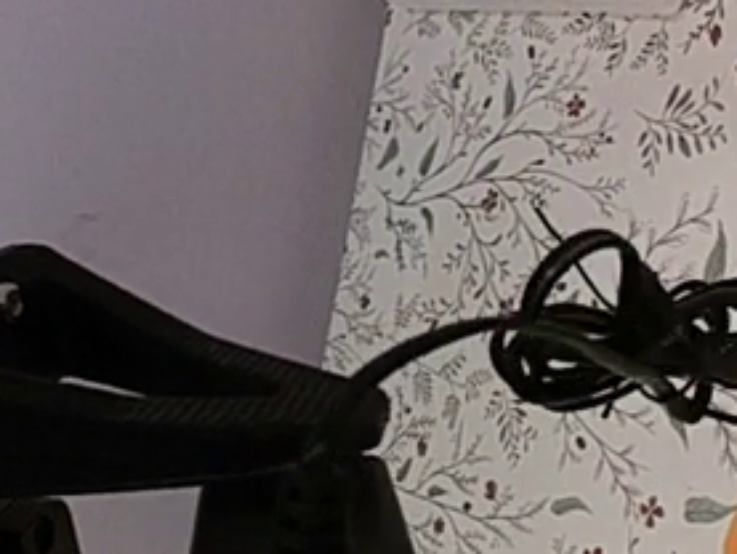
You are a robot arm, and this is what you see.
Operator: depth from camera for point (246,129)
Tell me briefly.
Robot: Point (246,129) appears at a camera distance of 75.0 cm.
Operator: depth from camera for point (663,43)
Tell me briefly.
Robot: Point (663,43) appears at a camera distance of 44.5 cm.
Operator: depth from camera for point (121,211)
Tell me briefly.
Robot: Point (121,211) appears at a camera distance of 70.9 cm.
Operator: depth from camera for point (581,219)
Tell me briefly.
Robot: Point (581,219) appears at a camera distance of 48.8 cm.
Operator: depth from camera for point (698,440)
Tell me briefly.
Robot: Point (698,440) appears at a camera distance of 39.2 cm.
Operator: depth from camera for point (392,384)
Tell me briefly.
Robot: Point (392,384) appears at a camera distance of 64.1 cm.
